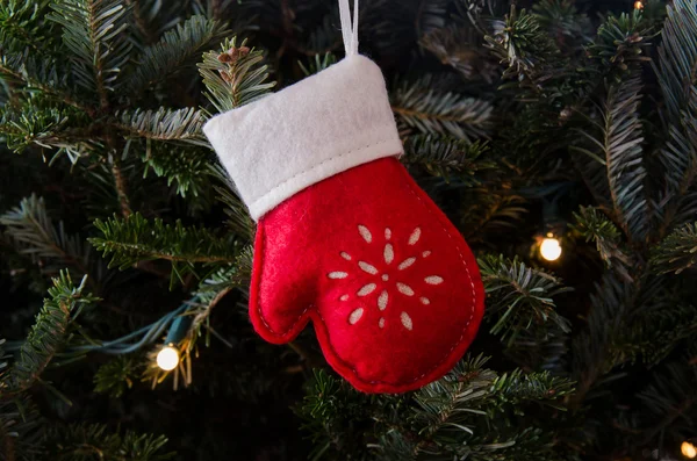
Tell me if the pine branch at x=618, y=157 would slide into a 15 millimeters opening without touching the sides. no
Please report the distance between the lens and the pine branch at x=618, y=157. 384 millimeters
Next, the distance between the pine branch at x=618, y=157 and the white cuff at x=306, y=134. 124 millimeters
